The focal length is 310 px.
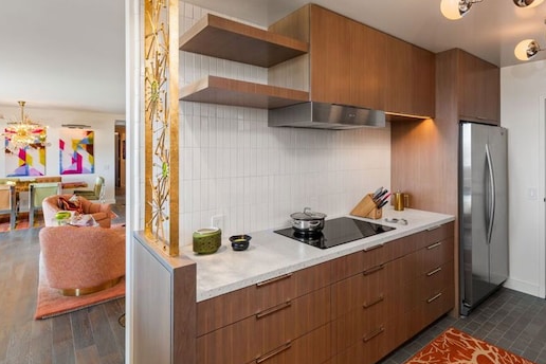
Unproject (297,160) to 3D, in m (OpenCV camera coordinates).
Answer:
(0.19, -0.17, 2.45)

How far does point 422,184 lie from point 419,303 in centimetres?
117

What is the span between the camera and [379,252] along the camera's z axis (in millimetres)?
2066

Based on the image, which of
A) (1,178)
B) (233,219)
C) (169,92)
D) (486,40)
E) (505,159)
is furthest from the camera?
(1,178)

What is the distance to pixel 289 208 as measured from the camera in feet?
7.86

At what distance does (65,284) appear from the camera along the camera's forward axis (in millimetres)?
3025

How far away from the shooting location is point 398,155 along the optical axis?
10.8 ft

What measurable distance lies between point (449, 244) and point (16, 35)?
4.39 metres

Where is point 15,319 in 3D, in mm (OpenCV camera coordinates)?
(-2312, 1230, 2616)

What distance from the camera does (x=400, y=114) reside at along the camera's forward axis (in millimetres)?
2699

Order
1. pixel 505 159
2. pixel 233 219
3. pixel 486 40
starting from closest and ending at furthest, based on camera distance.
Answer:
pixel 233 219, pixel 486 40, pixel 505 159

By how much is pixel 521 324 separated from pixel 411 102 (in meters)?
2.16

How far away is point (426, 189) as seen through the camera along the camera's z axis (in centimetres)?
306

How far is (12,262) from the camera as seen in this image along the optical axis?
3995mm

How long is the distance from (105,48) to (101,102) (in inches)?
141

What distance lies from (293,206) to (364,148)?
108 centimetres

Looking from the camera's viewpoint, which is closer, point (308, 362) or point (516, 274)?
point (308, 362)

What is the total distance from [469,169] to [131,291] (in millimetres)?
2862

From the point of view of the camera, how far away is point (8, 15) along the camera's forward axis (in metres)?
2.36

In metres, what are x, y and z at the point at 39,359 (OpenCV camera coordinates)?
(-1.68, 1.28, 2.10)

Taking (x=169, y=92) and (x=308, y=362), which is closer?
(x=169, y=92)

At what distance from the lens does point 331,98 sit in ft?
6.92

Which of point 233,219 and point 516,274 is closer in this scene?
point 233,219
